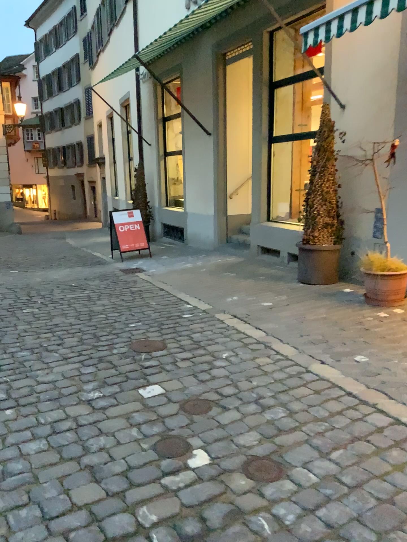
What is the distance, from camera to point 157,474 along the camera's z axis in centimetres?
210

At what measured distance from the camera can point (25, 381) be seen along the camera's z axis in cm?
306

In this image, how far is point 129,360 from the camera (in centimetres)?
346

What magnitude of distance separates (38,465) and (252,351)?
6.27 feet

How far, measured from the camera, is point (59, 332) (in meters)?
4.10

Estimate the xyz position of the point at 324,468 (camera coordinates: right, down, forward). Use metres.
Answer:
(0.58, 0.97, 2.14)

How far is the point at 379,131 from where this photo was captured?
4246mm

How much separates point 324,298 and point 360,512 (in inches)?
128

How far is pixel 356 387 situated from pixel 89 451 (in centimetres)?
171

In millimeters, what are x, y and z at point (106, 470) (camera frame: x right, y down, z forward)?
(-457, 971, 2127)

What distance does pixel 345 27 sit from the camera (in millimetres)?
3633

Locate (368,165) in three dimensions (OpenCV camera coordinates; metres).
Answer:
(1.66, -1.00, 4.49)

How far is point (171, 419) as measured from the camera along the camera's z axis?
260cm

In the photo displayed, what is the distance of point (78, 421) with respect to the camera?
2.56 metres

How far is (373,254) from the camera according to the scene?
15.3ft

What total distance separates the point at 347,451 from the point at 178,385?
1190 mm

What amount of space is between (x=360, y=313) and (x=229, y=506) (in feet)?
9.60

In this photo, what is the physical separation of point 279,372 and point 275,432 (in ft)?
2.56
